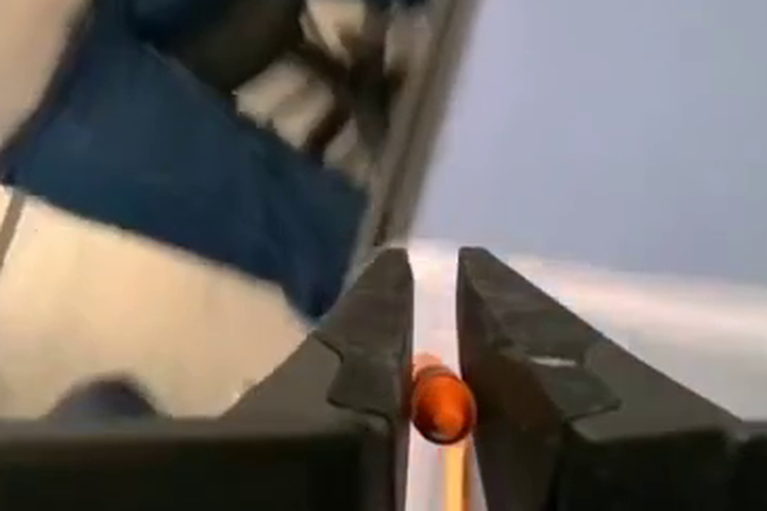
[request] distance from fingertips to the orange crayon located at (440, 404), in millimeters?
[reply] around 31 mm
